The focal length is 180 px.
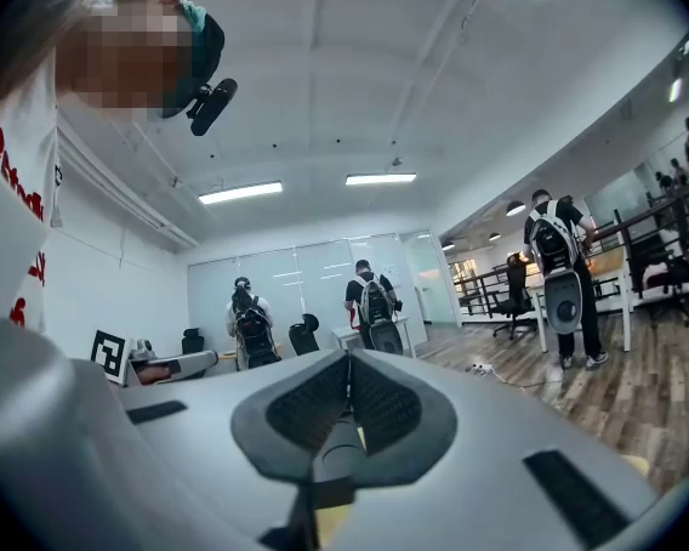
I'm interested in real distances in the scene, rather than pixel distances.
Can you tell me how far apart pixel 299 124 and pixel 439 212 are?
129.28 inches

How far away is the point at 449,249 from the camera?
199.62 inches

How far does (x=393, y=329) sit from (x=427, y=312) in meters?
2.939

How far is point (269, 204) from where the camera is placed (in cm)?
343.4

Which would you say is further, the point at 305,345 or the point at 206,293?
the point at 206,293

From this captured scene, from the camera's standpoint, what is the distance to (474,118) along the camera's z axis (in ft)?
6.818

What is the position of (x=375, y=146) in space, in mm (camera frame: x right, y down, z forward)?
(555, -2320, 2814)

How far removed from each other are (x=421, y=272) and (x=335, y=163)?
9.503ft

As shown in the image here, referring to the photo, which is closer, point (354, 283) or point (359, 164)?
point (354, 283)

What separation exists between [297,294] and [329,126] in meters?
2.817

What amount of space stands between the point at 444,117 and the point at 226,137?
11.692 ft

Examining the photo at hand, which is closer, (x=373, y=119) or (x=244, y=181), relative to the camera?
(x=373, y=119)

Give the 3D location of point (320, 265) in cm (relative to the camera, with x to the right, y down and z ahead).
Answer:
(-43.9, -18.8, 336.5)

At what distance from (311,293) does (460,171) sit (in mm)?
3628

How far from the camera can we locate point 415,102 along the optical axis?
1.994m

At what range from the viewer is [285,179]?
3.066 meters

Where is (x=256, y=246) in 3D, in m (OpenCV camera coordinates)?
(-1.666, -0.521, 3.250)

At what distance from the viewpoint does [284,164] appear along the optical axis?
104.03 inches

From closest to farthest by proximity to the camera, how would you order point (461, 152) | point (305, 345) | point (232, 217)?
1. point (305, 345)
2. point (461, 152)
3. point (232, 217)

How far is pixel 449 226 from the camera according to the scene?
346.0 cm

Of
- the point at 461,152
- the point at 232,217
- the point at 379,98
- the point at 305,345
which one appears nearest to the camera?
the point at 305,345

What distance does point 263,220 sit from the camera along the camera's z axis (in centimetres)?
336.7

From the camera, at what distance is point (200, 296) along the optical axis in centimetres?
291.0
